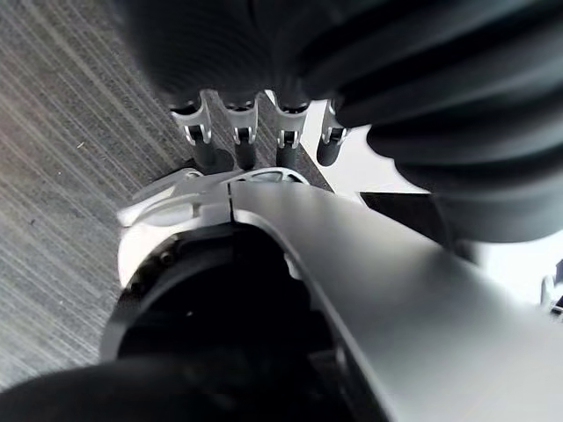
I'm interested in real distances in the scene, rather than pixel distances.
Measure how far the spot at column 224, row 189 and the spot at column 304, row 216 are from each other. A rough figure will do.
It comes to 5 centimetres.
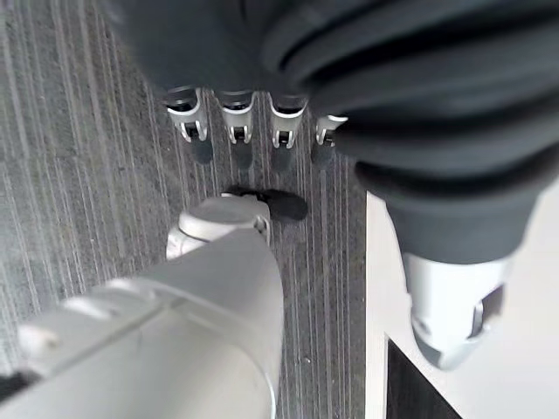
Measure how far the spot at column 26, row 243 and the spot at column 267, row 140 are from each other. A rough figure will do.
It comes to 60 centimetres.
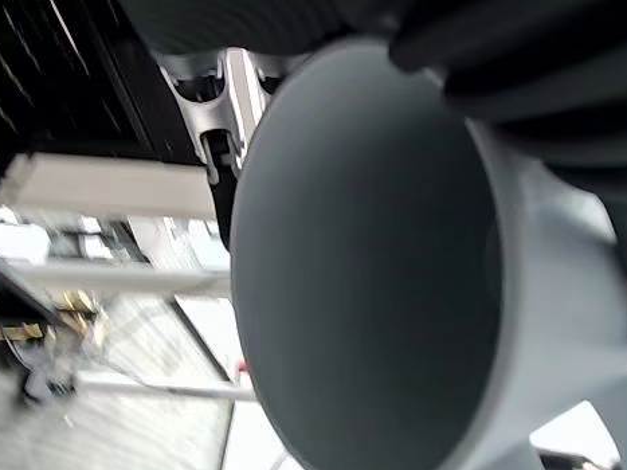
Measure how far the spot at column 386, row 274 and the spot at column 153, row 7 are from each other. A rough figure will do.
It comes to 9 centimetres.
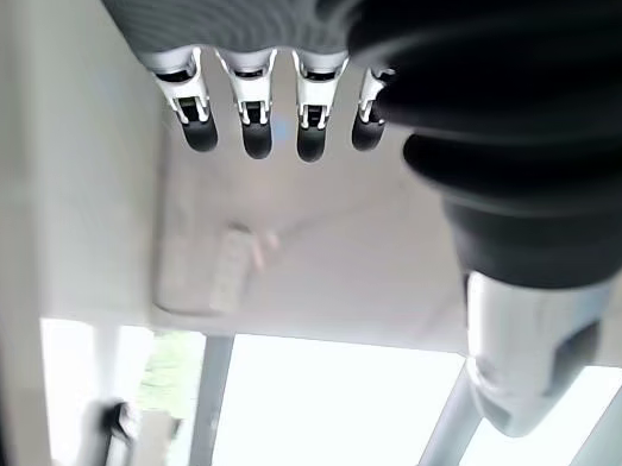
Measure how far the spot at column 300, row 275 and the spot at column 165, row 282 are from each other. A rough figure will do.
It comes to 33 centimetres.
